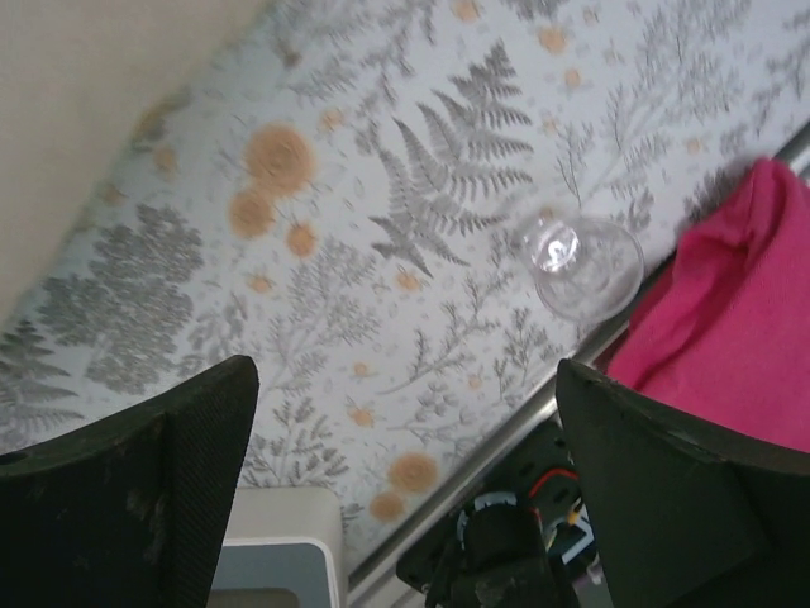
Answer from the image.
Query: Is the folded magenta cloth located at 734,316 still farther away than 5 cm along the line the tool tip is pointing?
A) No B) Yes
Result: B
Query: How far laterally do the gripper fingers have to travel to be aligned with the folded magenta cloth located at 734,316?
A) 21.0 cm to the right B) 21.0 cm to the left
Result: A
